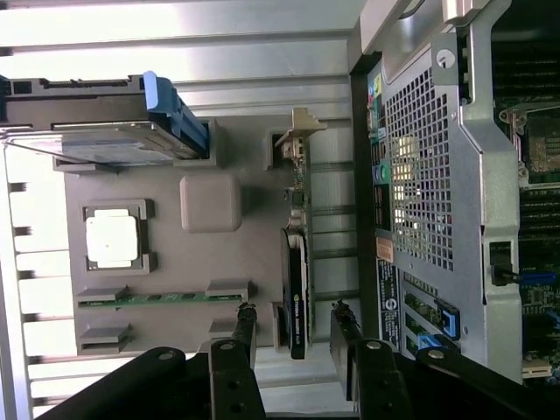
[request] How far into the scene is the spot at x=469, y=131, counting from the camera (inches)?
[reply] It's about 6.2 inches away.
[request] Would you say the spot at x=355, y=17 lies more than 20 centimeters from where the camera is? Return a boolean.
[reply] True
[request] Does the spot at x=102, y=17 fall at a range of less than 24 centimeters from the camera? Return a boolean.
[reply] False
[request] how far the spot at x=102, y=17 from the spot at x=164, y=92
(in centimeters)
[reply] 22.3 centimeters
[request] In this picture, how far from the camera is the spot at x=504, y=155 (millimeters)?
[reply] I'd say 147 millimeters.
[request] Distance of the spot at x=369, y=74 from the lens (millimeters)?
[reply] Its depth is about 286 millimeters.
